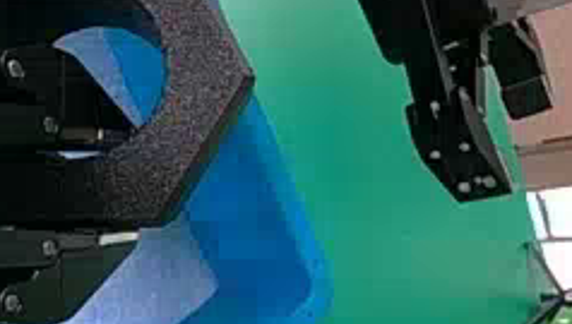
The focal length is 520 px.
Q: At what distance from the camera does the spot at pixel 147,315 appear?
A: 35.7 centimeters
Q: Estimate the camera's range to the spot at pixel 407,22.
A: 21.1 centimeters
Q: How much further away from here is the spot at pixel 563,27 than the spot at pixel 342,18?
A: 151.1 centimeters
Q: Work out which of the spot at pixel 563,99 and the spot at pixel 462,111 is closer to the camera.
A: The spot at pixel 462,111
Q: What is the Euclidean distance between the spot at pixel 147,315 and the spot at pixel 462,111?
A: 25.7 centimeters
Q: What's the distance between the spot at pixel 342,18 and the spot at pixel 563,99?
A: 193.9 centimeters
Q: At what distance from the camera does the spot at pixel 474,205 appear?
A: 80.0 centimeters
